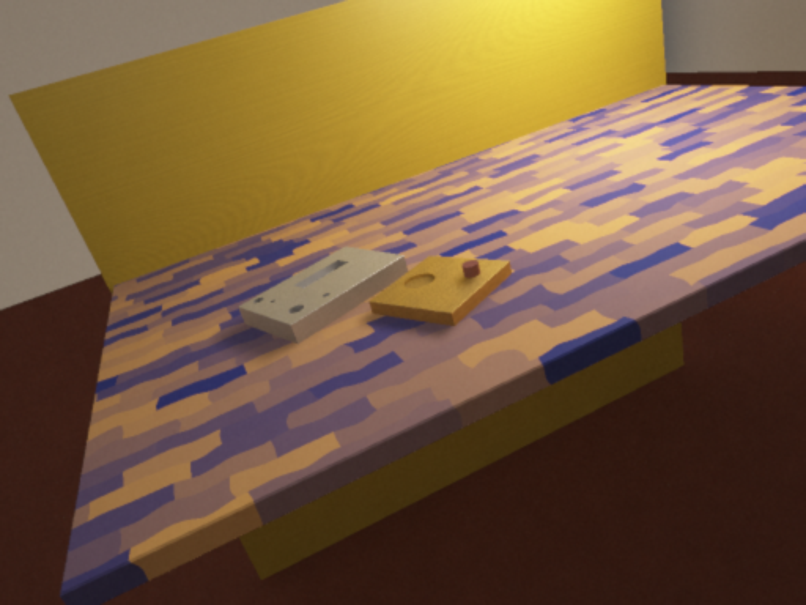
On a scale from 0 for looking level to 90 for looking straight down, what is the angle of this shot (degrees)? 25°
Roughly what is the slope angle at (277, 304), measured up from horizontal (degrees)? 0°
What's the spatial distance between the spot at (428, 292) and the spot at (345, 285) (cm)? 13.2 centimeters
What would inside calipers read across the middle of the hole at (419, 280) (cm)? 4.5 centimeters
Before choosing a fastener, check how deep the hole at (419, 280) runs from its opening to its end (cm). 0.5 centimeters
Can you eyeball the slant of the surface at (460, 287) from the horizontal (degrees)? 0°
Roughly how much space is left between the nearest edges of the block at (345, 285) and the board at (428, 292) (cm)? 2.8 centimeters
